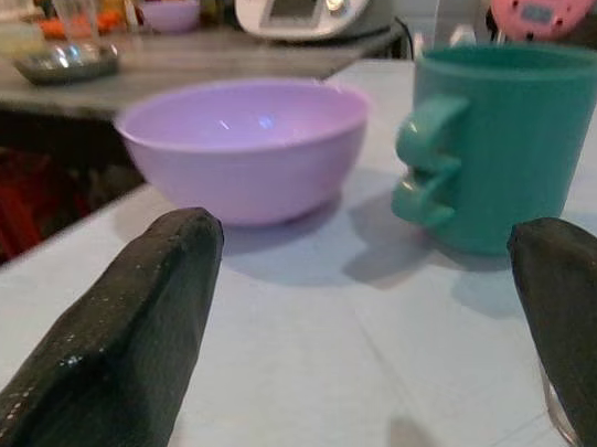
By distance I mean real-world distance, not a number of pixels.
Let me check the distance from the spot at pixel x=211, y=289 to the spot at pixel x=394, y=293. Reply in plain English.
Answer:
Straight-line distance, the spot at pixel x=211, y=289 to the spot at pixel x=394, y=293: 12.8 cm.
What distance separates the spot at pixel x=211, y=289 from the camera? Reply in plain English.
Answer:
From where the picture was taken, the spot at pixel x=211, y=289 is about 9.7 cm away.
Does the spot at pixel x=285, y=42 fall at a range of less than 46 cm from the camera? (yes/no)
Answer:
No
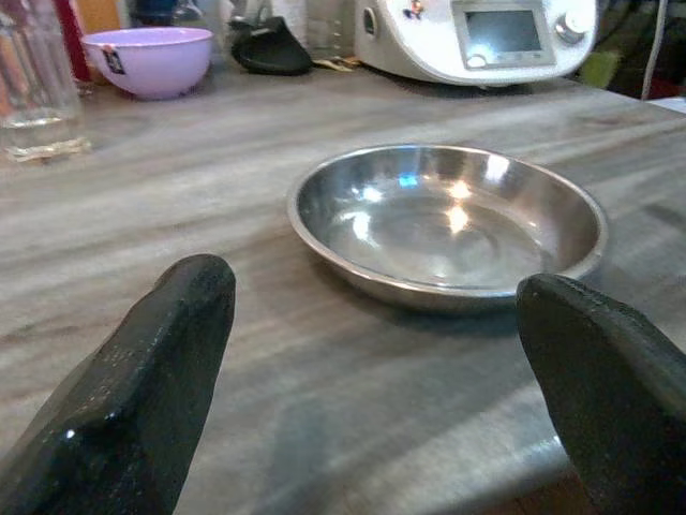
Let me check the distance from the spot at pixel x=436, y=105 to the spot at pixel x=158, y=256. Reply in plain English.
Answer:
Straight-line distance, the spot at pixel x=436, y=105 to the spot at pixel x=158, y=256: 35.1 cm.
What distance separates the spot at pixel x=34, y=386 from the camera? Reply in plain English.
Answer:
From where the picture was taken, the spot at pixel x=34, y=386 is about 16.3 cm away.
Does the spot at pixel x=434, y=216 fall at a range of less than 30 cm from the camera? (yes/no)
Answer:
Yes
